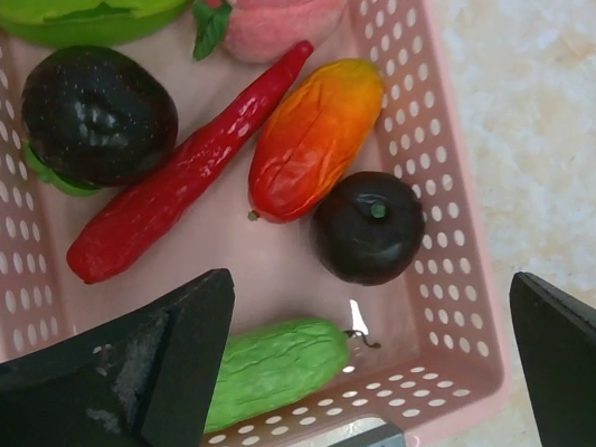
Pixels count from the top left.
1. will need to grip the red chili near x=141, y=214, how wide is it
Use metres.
0.024 m
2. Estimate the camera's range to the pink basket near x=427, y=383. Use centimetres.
26.5 cm
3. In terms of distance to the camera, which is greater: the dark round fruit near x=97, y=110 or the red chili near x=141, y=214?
the red chili
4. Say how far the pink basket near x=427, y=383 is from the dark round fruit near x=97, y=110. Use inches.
8.3 in
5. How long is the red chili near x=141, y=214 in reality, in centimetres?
15.4 cm
